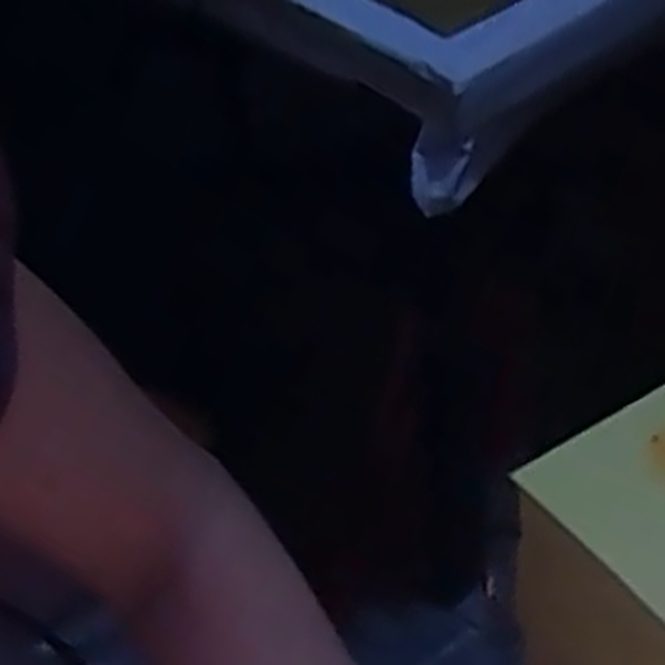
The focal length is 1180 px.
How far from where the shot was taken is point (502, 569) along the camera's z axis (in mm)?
1543

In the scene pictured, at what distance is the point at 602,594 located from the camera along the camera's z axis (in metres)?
0.461

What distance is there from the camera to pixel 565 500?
0.472 metres

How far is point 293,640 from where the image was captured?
40.4cm

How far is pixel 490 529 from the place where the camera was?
1.594 metres

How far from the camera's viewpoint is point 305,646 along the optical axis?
0.405 metres

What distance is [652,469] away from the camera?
0.483 metres
